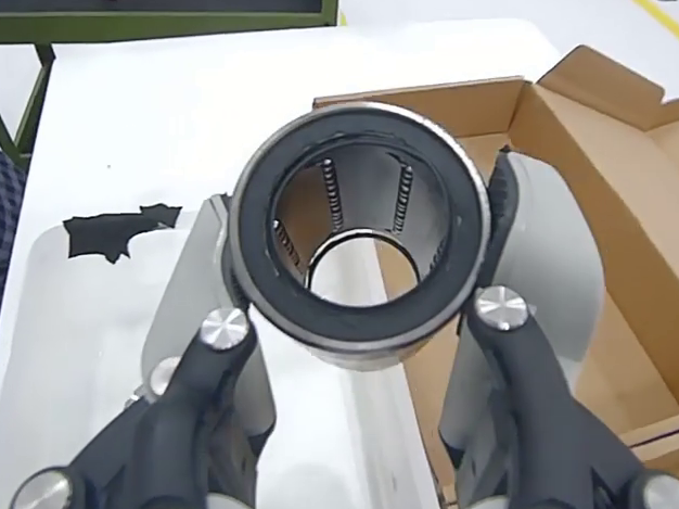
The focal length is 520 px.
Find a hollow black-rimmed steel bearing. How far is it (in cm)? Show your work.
Position in the image: (360, 137)
Edges: (284, 332), (435, 125)
Span in the image = √((435 − 284)² + (332 − 125)²) = 256 px
Real span ≈ 5.2 cm
Depth = focal length × real span ÷ span in the image = 520 × 5.2 ÷ 256 = 10.6 cm
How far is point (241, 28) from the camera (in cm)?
89.5
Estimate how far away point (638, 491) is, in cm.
6.8
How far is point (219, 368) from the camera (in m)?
0.082
